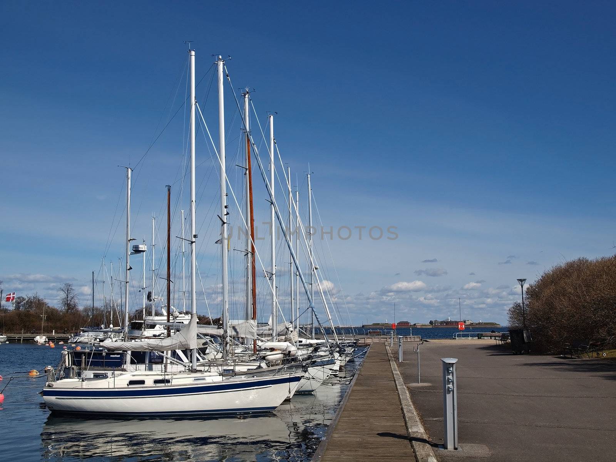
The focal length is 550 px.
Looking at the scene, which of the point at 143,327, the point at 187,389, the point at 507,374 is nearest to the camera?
the point at 187,389

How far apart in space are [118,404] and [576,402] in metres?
16.7

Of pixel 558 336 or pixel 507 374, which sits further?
pixel 558 336

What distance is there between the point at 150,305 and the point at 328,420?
136 ft

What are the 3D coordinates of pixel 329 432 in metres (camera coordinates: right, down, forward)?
(0.52, 4.85, 13.17)

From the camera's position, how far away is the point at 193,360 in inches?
917

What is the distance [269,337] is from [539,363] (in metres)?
16.3

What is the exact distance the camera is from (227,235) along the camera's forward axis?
82.6ft

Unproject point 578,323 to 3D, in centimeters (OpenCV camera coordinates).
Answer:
(1710, 585, 3466)

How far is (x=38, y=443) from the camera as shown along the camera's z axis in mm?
19641

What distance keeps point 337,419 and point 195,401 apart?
8.54 m

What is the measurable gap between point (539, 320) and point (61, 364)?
32423 millimetres

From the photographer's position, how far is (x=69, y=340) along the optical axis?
7519 cm

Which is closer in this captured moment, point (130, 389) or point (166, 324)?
point (130, 389)

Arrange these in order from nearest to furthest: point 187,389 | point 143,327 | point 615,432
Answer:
point 615,432 → point 187,389 → point 143,327

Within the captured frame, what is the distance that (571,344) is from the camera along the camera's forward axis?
117 feet

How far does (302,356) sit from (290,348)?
95 cm

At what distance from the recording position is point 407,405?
1672 centimetres

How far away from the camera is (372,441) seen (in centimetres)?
1236

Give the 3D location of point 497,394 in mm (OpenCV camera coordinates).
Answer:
(6751, 5793, 19500)

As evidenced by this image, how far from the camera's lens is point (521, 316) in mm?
49781

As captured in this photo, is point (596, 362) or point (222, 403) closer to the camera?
point (222, 403)

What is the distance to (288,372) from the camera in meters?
22.5
